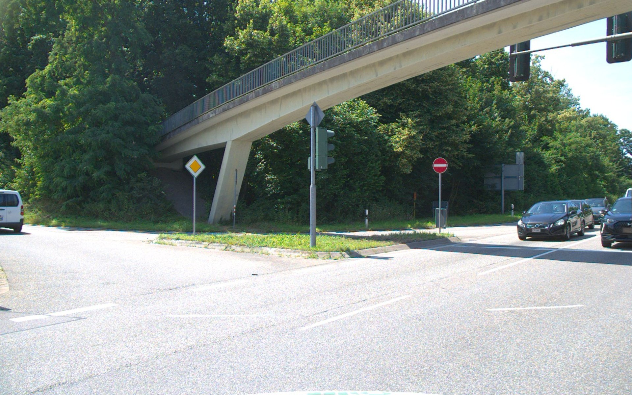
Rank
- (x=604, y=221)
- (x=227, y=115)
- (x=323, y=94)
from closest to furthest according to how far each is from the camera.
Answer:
(x=604, y=221) → (x=323, y=94) → (x=227, y=115)

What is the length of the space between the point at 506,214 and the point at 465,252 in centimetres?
2874

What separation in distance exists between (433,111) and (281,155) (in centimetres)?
1161

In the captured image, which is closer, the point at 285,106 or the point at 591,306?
the point at 591,306

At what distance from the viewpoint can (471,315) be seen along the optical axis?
23.1ft

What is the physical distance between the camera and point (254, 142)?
29800 millimetres

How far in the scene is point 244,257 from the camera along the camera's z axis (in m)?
14.6

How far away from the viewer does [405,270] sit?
11.9 metres

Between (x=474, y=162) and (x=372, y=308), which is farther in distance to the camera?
(x=474, y=162)

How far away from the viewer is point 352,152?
34.6 metres

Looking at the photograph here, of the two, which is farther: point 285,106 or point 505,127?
point 505,127

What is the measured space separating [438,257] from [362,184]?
17922 millimetres

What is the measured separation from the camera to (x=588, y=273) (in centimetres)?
1070

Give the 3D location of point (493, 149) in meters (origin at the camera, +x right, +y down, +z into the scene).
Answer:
(13.85, -3.43, 42.75)

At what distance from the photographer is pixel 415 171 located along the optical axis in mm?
38223

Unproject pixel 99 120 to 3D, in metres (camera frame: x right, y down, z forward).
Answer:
(-12.77, -4.01, 30.55)

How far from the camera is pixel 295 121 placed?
24.5 m

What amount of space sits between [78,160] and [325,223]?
14736 mm

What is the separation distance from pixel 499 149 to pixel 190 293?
37.6m

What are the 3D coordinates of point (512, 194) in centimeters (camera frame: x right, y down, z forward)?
(1768, -1, 4925)

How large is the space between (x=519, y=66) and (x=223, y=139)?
1590cm

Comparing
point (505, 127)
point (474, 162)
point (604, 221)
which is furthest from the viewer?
point (505, 127)

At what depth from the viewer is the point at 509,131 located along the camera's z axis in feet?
151
